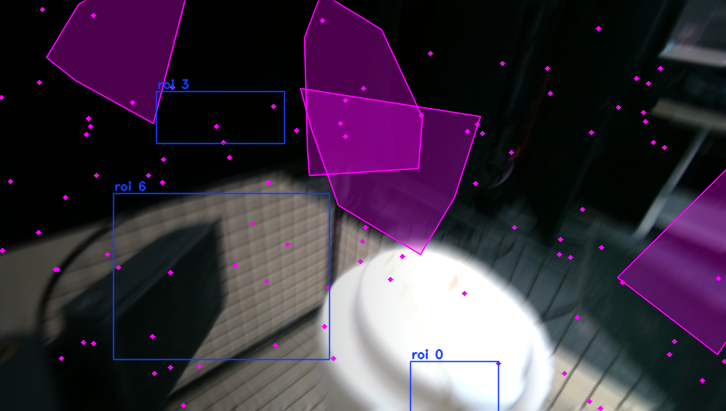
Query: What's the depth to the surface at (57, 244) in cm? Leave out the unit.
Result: 40.3
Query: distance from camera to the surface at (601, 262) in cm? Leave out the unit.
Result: 8.3
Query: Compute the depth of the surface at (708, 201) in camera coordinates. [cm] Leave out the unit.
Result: 142.4
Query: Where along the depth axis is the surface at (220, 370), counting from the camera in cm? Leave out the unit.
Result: 29.6
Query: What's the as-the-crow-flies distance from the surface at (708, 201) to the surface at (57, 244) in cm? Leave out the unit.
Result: 195.3
